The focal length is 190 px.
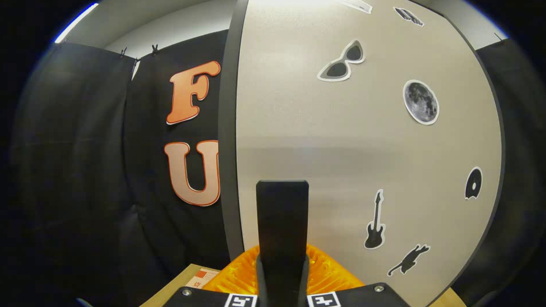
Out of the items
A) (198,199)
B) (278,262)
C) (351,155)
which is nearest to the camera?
(278,262)

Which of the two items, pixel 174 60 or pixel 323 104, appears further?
pixel 174 60

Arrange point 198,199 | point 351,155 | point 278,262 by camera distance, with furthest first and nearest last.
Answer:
point 198,199 > point 351,155 > point 278,262

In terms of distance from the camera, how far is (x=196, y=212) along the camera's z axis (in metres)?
0.700

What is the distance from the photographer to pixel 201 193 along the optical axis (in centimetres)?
68.9

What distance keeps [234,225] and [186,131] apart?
67.9cm

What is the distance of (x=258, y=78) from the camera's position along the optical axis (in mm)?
140

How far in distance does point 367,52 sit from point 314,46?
1.92 inches

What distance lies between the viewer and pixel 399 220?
0.133 m

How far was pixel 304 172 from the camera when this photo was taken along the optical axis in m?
0.140

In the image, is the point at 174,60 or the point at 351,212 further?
the point at 174,60

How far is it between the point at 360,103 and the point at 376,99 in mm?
16

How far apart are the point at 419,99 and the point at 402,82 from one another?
24 millimetres

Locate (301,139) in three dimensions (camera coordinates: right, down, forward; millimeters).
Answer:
(21, -12, 140)

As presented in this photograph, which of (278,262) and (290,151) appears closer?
(278,262)

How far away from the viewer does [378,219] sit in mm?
135

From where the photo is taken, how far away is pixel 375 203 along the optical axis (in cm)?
13.6

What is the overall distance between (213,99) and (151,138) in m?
0.359

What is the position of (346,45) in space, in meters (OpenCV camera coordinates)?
(0.064, -0.113, 0.133)

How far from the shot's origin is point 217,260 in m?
0.689

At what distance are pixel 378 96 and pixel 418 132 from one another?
0.052m

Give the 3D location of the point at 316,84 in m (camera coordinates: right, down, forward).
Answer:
(0.033, -0.063, 0.138)

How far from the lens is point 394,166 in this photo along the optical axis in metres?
0.133
